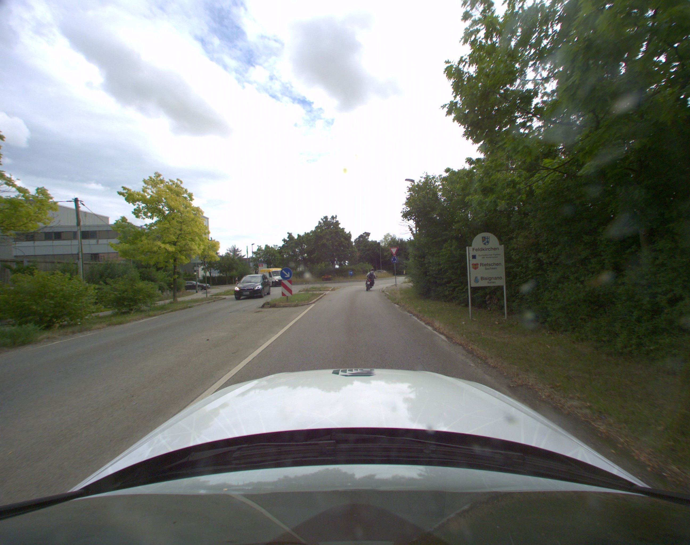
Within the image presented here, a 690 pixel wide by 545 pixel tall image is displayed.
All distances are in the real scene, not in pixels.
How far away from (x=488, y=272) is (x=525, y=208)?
2.15 meters

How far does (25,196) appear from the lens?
7585 mm

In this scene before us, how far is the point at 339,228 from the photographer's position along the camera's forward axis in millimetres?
39599

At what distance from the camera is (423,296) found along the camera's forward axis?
44.4ft

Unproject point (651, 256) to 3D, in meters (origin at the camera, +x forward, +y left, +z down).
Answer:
(3.90, -4.55, -0.22)

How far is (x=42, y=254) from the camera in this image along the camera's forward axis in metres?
49.6

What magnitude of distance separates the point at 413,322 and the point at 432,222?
5.89 meters

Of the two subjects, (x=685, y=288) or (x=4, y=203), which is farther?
(x=4, y=203)

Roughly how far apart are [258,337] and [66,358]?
3773 millimetres

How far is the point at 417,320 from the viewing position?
7.99 m

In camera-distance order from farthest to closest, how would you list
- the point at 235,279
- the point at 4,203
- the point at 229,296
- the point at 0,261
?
1. the point at 235,279
2. the point at 229,296
3. the point at 0,261
4. the point at 4,203

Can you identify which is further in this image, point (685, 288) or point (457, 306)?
point (457, 306)

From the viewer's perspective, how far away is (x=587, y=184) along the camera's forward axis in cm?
483

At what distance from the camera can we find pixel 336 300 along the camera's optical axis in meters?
14.2

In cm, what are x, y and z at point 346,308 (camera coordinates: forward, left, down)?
(1065, 12, 154)

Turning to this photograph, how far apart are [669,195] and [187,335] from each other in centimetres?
959

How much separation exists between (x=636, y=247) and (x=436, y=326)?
13.1ft

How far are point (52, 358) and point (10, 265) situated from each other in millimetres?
15018

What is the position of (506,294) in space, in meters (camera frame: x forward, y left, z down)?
(8.48, -5.15, 0.77)

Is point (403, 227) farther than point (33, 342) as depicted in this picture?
Yes

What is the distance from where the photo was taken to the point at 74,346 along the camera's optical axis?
647 centimetres

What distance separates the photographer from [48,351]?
6057 millimetres

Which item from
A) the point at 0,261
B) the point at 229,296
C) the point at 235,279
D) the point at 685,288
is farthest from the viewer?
the point at 235,279
